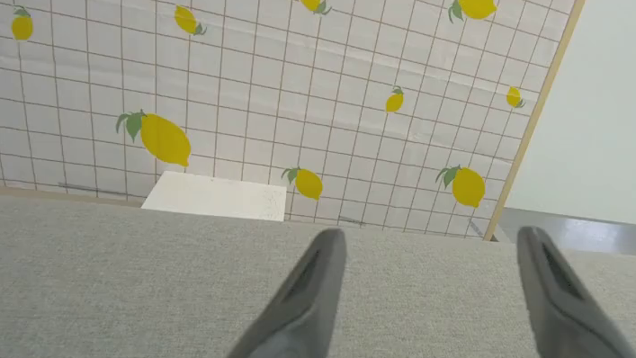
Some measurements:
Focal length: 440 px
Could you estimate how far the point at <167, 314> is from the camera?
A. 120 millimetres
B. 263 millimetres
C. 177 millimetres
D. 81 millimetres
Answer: B
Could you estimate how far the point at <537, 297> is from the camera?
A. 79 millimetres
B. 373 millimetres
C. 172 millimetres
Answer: A
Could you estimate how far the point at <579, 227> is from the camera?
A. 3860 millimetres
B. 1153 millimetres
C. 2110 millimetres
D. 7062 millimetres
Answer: B
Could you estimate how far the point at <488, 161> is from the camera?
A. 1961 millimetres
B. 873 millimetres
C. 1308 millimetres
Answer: B
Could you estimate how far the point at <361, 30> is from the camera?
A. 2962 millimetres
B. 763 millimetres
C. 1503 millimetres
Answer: B
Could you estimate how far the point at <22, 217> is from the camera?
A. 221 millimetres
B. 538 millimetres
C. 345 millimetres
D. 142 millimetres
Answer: C
